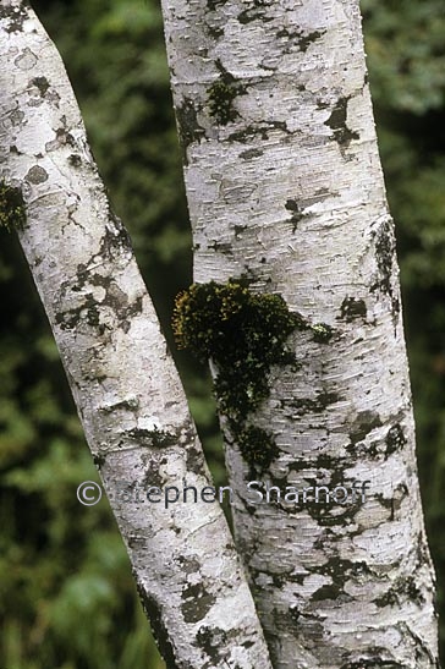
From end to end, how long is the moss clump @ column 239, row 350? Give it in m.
It's about 0.145 m long.

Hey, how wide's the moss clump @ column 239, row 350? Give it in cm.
I'd put it at 9.9 cm.

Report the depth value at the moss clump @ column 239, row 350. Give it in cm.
The moss clump @ column 239, row 350 sits about 93.1 cm away.

